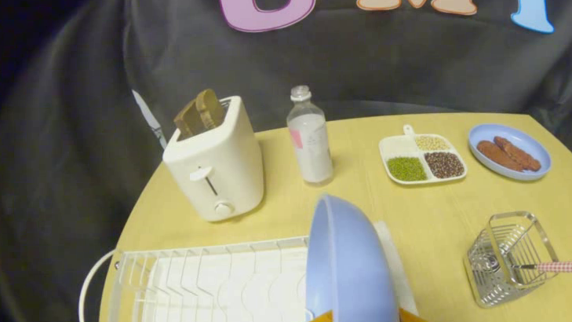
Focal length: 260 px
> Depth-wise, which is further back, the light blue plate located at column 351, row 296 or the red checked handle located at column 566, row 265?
It would be the red checked handle.
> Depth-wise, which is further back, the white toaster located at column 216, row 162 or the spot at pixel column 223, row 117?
It would be the spot at pixel column 223, row 117.
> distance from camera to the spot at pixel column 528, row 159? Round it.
Somewhere near 37 cm.
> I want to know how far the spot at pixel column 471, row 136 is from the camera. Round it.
It's about 46 cm away.
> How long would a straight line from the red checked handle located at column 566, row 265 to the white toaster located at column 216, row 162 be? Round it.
I'd say 46 cm.
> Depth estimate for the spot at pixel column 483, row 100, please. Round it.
I'd say 63 cm.
